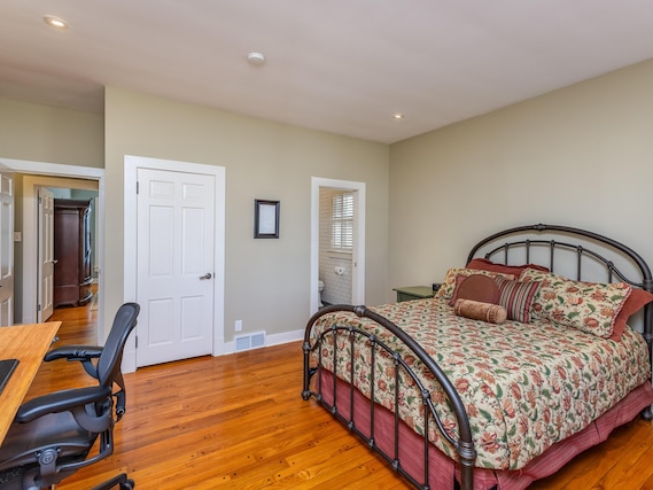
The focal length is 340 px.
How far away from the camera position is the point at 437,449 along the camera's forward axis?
1722 mm

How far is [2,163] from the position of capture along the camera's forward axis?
317 cm

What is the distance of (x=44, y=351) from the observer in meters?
1.60

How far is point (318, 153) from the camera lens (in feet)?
14.3

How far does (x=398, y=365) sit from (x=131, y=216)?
277 cm

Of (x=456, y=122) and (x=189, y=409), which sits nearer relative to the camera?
(x=189, y=409)

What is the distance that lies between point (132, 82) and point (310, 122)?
1856mm

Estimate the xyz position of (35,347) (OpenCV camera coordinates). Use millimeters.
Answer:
(-1449, 507, 1649)

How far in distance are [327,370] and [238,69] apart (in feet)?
8.18

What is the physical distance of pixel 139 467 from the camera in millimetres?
1925

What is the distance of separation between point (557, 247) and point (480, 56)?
1803 millimetres

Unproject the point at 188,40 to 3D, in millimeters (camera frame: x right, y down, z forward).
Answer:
(-959, -1418, 2341)

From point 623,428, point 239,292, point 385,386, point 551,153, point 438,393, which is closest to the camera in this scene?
point 438,393

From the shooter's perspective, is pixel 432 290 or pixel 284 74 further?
pixel 432 290

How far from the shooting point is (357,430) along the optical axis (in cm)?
226

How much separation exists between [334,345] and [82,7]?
2673 mm

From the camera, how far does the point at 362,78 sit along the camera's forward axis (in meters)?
2.93

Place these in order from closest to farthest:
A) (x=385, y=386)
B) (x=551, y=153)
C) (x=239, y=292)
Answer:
1. (x=385, y=386)
2. (x=551, y=153)
3. (x=239, y=292)

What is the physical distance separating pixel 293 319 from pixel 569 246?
2.97 metres

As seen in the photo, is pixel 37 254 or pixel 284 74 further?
pixel 37 254

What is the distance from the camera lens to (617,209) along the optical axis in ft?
9.20

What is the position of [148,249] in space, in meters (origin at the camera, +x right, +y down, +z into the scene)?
(-1.75, 0.05, 3.30)

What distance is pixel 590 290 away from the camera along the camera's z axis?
100 inches
